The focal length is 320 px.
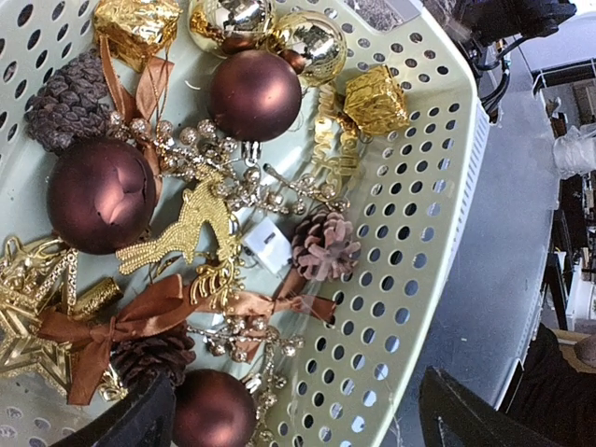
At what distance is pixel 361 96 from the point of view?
18.9 centimetres

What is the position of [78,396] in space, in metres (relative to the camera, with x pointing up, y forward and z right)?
(-0.083, 0.113, -0.105)

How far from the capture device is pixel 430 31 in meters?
0.150

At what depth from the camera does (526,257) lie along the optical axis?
44.1 cm

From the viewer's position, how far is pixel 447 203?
0.514 feet

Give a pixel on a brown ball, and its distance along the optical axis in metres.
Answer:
(215, 412), 0.122 metres

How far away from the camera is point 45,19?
73mm

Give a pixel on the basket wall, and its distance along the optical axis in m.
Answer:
(410, 242), 0.165 m

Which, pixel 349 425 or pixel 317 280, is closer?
pixel 349 425

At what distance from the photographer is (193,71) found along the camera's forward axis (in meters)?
0.151

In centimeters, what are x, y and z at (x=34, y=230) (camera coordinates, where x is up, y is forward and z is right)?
(-0.3, 11.4, -12.3)

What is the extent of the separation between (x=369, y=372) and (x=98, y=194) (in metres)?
0.145

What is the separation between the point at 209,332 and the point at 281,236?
0.065 metres

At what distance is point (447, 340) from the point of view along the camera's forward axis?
29.7 cm

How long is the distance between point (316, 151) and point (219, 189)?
69 millimetres

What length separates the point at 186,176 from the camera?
0.150 metres

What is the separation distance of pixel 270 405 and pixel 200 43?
0.206 m

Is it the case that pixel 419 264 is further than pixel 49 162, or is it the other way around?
pixel 419 264

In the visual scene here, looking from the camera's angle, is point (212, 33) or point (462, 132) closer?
point (212, 33)
